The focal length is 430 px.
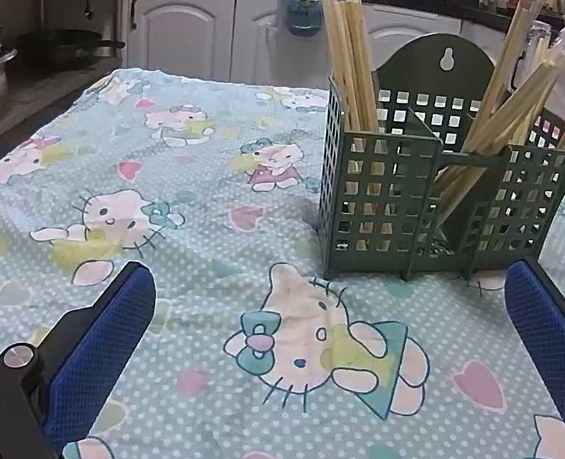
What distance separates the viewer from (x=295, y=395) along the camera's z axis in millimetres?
210

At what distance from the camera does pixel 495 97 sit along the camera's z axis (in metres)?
0.240

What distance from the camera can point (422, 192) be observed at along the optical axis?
0.263 m

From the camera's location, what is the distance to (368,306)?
0.878 ft

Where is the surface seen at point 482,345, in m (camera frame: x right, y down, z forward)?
(0.120, 0.076, 0.239)

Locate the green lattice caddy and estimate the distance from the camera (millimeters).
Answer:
(381, 195), 264 millimeters

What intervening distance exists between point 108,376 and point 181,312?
17.2 centimetres

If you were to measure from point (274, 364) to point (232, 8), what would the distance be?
139.3 cm

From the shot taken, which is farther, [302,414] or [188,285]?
[188,285]

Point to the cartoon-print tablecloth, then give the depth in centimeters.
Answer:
[184,209], 34.9 centimeters

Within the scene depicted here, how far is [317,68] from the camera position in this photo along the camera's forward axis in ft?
4.737

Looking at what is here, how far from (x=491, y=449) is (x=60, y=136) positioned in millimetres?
496

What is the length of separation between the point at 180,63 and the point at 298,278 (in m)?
1.372

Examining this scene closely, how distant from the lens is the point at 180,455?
174 millimetres

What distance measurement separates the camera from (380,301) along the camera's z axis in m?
0.273

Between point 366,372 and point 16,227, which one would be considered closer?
point 366,372

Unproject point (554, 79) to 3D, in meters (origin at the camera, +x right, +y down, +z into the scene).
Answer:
(0.146, -0.076, 0.187)

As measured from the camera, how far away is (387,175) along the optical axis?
0.837 ft

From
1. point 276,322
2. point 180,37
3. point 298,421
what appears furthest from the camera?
point 180,37
